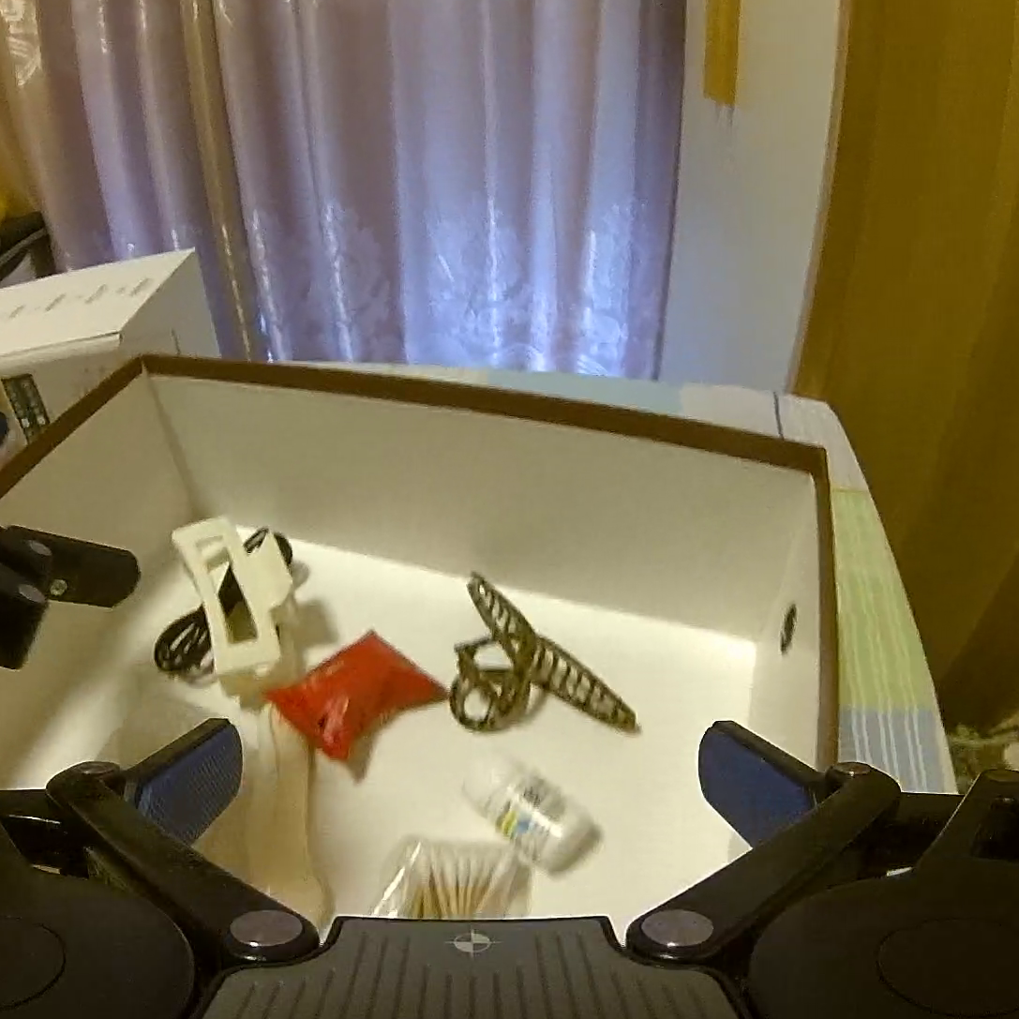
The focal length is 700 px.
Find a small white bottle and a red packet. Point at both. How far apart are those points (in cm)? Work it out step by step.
Small white bottle: at (534, 815), depth ≈ 24.4 cm
Red packet: at (356, 693), depth ≈ 29.3 cm
Gap across the image ≈ 8.0 cm
Depth gap = 29.3 - 24.4 = 4.9 cm
Total distance = √(gap across the image² + depth gap²) = √(8.0² + 4.9²) = 9.4 cm
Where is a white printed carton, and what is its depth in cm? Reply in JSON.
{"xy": [80, 313], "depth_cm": 35.5}
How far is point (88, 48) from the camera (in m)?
0.98
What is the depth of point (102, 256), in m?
1.32
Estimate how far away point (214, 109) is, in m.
1.07
